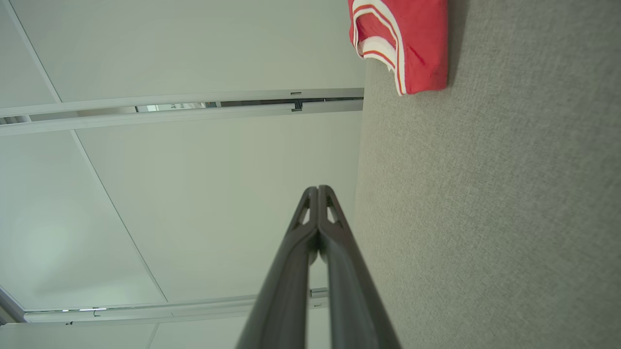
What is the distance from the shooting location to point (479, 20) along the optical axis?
155 mm

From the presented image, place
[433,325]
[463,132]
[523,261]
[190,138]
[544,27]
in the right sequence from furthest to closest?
[190,138] → [433,325] → [463,132] → [523,261] → [544,27]

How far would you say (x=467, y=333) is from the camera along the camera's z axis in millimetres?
197

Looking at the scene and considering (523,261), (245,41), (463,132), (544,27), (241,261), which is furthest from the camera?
(241,261)

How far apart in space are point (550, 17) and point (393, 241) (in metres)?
0.269

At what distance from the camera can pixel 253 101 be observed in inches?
31.23

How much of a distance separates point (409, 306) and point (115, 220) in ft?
3.693

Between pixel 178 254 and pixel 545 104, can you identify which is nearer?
pixel 545 104

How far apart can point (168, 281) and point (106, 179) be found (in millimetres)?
587

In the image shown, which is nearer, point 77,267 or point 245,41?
point 245,41

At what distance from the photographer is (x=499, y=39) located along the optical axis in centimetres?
14.2

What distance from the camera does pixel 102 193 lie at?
0.885m

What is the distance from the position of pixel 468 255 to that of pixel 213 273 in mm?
1196

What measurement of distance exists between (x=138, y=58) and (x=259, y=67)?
0.356 metres

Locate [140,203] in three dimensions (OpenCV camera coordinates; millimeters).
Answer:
(-658, 119, 924)

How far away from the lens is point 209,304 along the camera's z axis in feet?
4.059

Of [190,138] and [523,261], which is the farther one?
[190,138]

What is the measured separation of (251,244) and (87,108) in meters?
0.777

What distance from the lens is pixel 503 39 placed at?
139 millimetres

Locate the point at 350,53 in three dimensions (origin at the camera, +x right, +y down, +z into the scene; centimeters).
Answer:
(13.0, -37.8, 74.3)

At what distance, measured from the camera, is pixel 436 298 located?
235mm

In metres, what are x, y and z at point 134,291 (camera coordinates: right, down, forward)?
(-0.869, 0.589, 1.162)

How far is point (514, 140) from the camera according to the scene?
0.142 meters
